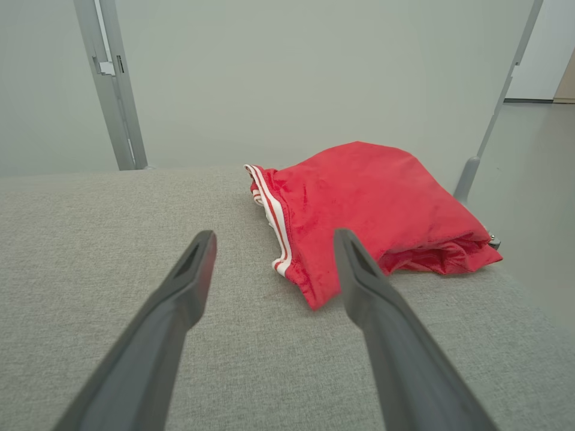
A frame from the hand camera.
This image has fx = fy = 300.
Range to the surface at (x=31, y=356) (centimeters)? about 18.0 cm
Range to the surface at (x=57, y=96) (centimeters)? about 61.0 cm
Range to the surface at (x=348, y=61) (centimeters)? about 70.5 cm
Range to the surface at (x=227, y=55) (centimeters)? about 64.9 cm
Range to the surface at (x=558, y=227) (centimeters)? about 131.7 cm
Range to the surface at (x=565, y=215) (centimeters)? about 139.9 cm
